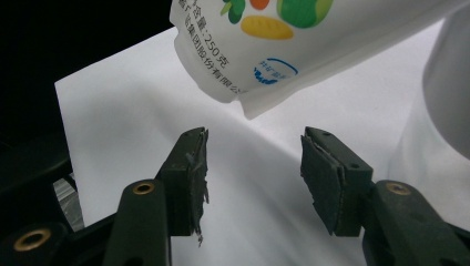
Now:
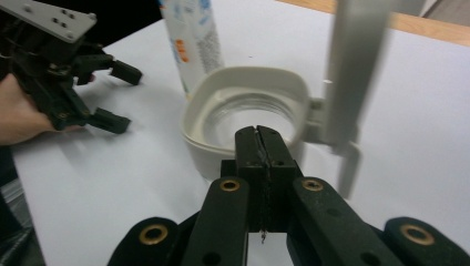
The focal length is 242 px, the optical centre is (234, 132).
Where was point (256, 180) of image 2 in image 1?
on the gripper
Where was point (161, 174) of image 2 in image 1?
[275, 177]
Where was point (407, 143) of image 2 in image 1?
out of view
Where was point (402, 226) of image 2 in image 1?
on the gripper
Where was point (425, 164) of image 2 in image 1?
out of view
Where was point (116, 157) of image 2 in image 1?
hidden
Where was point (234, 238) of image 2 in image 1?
on the gripper
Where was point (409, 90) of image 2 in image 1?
out of view
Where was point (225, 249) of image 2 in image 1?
on the gripper
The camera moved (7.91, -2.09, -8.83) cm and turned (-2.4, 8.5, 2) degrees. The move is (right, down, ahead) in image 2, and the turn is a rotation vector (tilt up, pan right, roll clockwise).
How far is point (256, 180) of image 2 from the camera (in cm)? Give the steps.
Match in image 1: it moves with the camera, so can't triangulate
Depth by eye ≈ 7.8 cm
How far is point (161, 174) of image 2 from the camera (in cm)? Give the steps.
Match in image 1: (275, 177)
Lens distortion: small
Corrected for the turn = (275, 177) rotated by (2.4, -8.5, -2) degrees = (240, 165)
Disparity in x = 240 - 161 = 79 px
Pixels from centre = 240 - 234 = 6 px
Depth = (focal length × move right - pixels from centre × move ahead) / disparity = (242 × 7.91 - 6 × (-8.83)) / 79 = (1914.22 - (-52.98)) / 79 = 1967.2 / 79 = 24.9 cm
